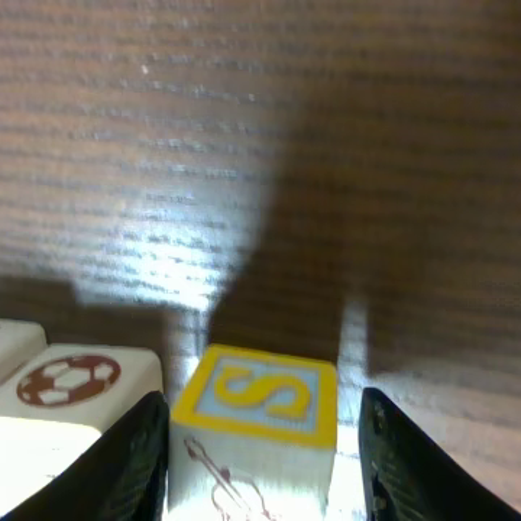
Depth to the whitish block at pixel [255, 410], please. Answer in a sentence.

That's 8.7 cm.

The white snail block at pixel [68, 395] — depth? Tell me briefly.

Around 9.6 cm.

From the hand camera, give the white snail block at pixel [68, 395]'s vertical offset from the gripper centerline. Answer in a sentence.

That's 0.6 cm up, gripper frame.

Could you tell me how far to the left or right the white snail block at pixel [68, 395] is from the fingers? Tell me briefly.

Around 3.8 cm left.

